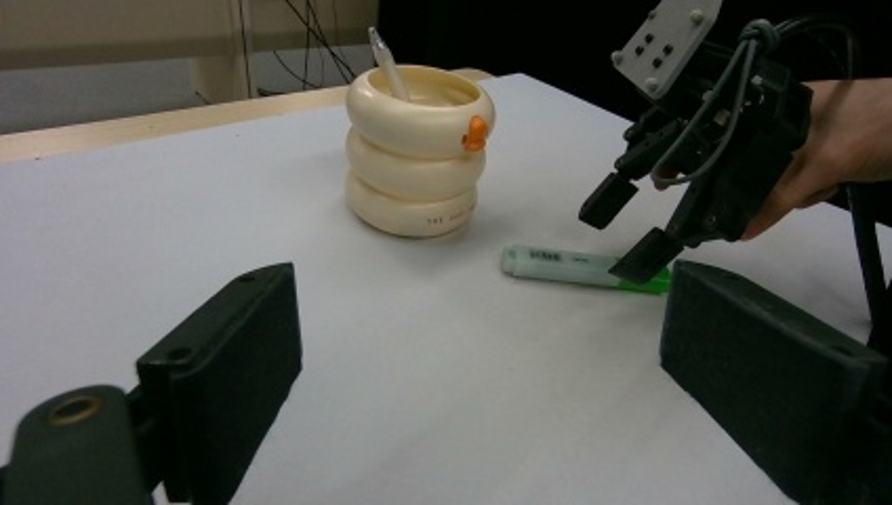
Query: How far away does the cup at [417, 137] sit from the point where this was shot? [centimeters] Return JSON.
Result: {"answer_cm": 28.3}
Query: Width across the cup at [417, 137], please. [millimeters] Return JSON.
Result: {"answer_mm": 93}
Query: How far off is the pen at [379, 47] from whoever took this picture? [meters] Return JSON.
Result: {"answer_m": 0.316}
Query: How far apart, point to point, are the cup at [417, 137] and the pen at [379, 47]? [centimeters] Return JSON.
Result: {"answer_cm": 8.4}
